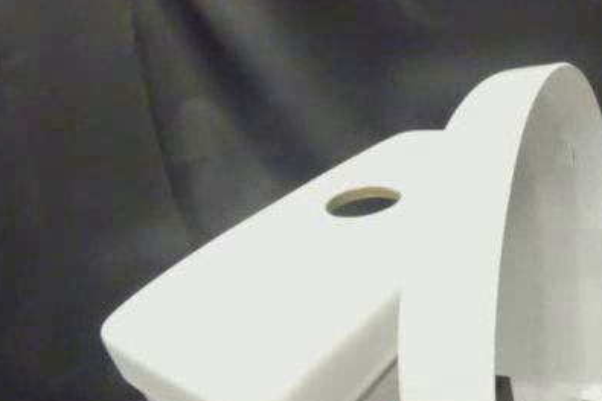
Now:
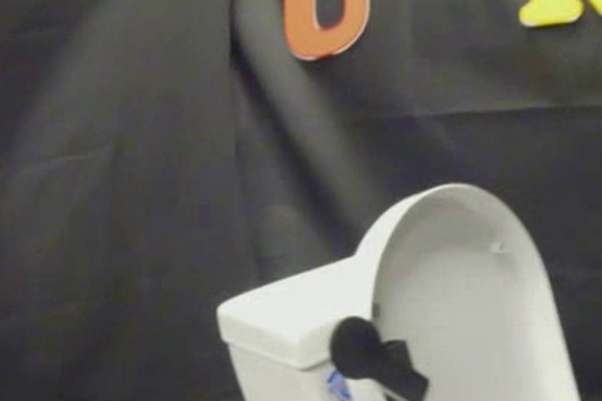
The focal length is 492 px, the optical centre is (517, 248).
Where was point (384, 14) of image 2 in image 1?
out of view
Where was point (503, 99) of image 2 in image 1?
out of view
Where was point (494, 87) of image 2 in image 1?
out of view
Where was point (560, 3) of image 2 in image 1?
out of view
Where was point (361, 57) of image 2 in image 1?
out of view
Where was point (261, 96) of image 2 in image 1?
out of view
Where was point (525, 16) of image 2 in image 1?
out of view
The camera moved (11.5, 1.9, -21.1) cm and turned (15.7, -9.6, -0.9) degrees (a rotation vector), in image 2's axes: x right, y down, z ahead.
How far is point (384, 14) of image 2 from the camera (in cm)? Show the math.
In image 1: out of view, so can't triangulate
Depth by eye ≈ 105.0 cm
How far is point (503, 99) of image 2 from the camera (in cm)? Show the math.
In image 1: out of view, so can't triangulate
Depth by eye ≈ 103.6 cm
